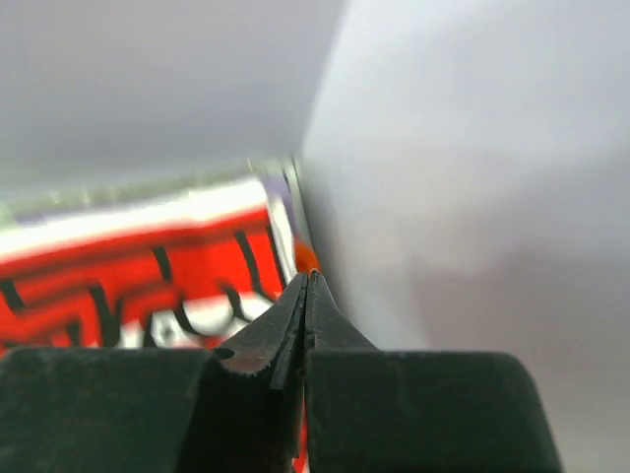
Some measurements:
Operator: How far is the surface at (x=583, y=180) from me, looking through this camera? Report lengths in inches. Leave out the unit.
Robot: 3.9
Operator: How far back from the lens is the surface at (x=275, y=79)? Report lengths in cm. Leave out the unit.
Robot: 25.4
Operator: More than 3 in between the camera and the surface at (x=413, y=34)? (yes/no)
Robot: Yes.
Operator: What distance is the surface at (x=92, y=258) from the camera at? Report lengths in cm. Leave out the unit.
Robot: 23.9
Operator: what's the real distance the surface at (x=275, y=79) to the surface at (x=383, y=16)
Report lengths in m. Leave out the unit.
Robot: 0.094
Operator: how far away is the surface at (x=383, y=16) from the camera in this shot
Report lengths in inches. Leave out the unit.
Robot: 7.1
